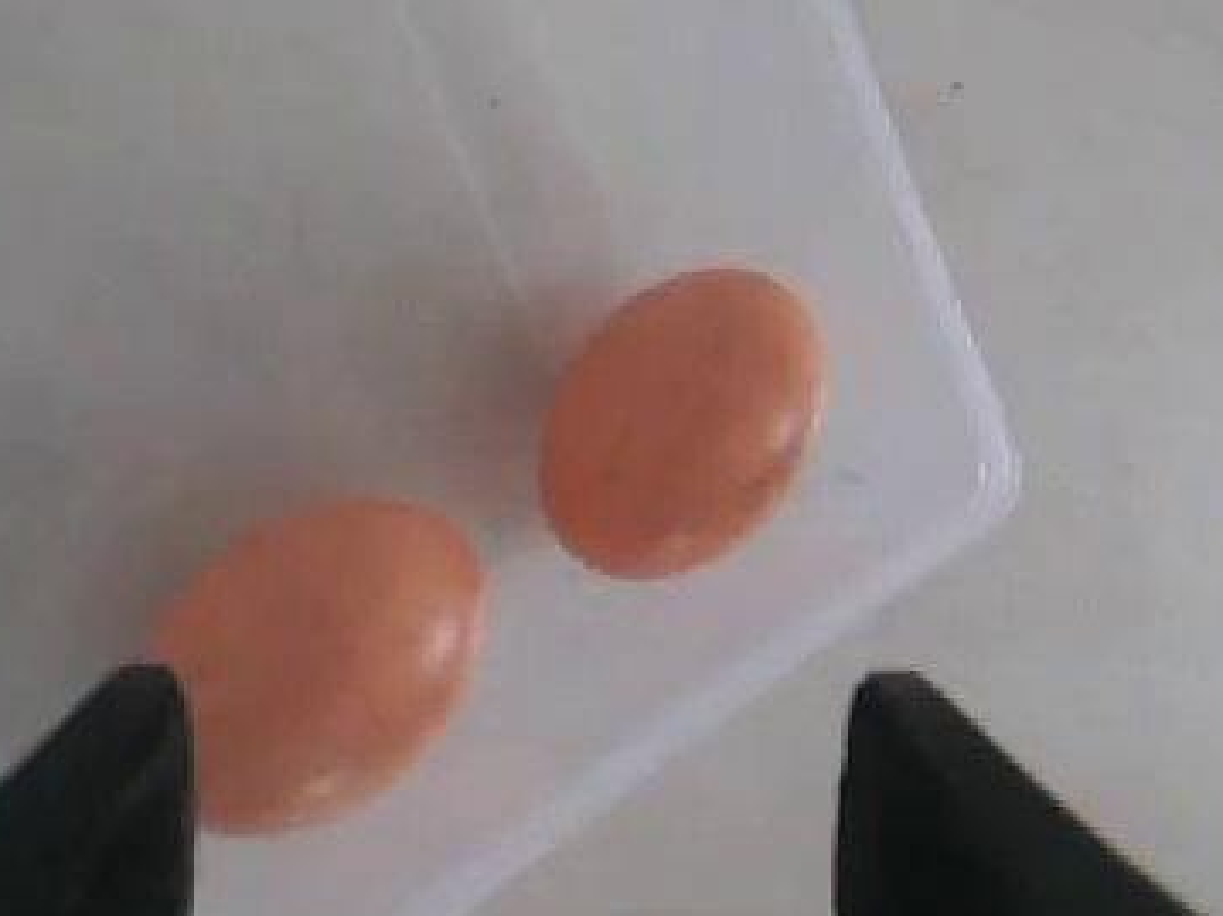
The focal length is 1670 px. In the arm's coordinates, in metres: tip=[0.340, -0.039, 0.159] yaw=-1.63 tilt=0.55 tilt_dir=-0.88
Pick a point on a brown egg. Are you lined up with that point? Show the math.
Brown egg: at (318, 645)
Going straight down, the gripper lands at: (95, 532)
Offset right in the image: about 0.024 m
Offset up in the image: about -0.012 m
Image right, in the arm's axes = (cos(yaw), sin(yaw)) = (cos(-1.63), sin(-1.63)) = (-0.059, -0.998)
Image up, in the arm's axes = (-sin(yaw), cos(yaw)) = (0.998, -0.059)
Move = offset right * image right + offset up * image up = 0.024 * (-0.059, -0.998) + (-0.012) * (0.998, -0.059) = (-0.013, -0.023) m
Target = tip + move = (0.340, -0.039) + (-0.013, -0.023) = (0.327, -0.062) m
Length of the move = sqrt((-0.013)^2 + (-0.023)^2) = 0.026 m
Lined up (within 0.02 m)? 0.026 >= 0.02, so no
